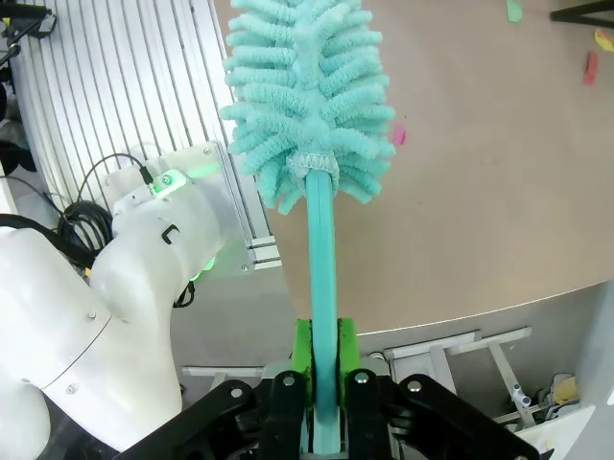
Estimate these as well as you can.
Between the spot at [577, 334] and the spot at [82, 32], the one closer to the camera is the spot at [82, 32].
The spot at [533, 431] appears at a camera distance of 95.4 cm.
The distance of the spot at [361, 89] from the spot at [577, 334] is about 211.2 cm.
Of the spot at [321, 145] and the spot at [247, 396], the one in front from the camera's view is the spot at [247, 396].
